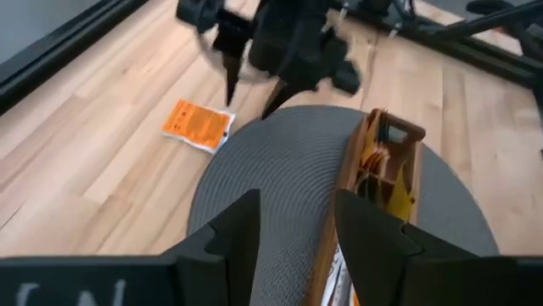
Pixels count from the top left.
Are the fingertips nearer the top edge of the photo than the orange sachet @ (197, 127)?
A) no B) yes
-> A)
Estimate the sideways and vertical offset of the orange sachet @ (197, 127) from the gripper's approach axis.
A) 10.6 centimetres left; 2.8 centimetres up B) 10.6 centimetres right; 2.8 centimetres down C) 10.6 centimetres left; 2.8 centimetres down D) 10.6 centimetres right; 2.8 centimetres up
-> C)
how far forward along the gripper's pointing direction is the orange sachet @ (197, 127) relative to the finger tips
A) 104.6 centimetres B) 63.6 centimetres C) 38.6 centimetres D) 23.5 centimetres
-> D)
